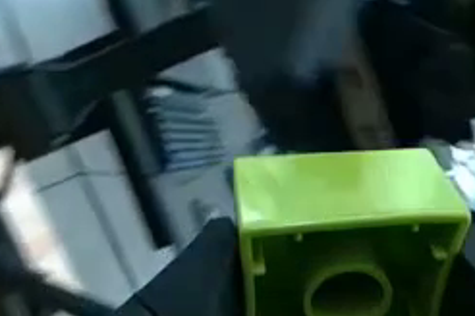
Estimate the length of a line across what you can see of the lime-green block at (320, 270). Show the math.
True span ≈ 2.9 cm
Endpoints: (244, 274), (451, 265)
Span in pixels = √((451 − 244)² + (274 − 265)²) = 207 px
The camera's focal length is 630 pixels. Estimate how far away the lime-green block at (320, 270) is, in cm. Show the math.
Depth = focal length × true span / span in pixels = 630 × 2.9 / 207 = 8.8 cm
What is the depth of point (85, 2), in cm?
369.5
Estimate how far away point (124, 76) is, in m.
0.600
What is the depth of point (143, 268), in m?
2.974
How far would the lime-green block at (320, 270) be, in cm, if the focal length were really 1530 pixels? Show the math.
Depth = focal length × true span / span in pixels = 1530 × 2.9 / 207 = 21.4 cm
